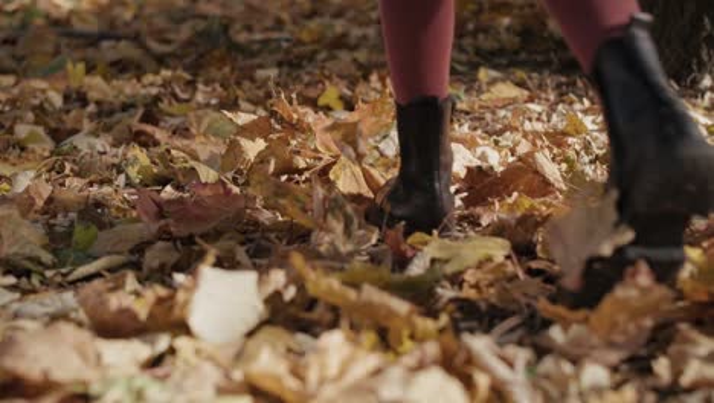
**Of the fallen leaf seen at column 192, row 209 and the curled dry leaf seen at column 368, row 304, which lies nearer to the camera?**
The curled dry leaf

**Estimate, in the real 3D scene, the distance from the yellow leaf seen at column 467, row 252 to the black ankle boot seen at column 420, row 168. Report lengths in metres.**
About 0.18 m

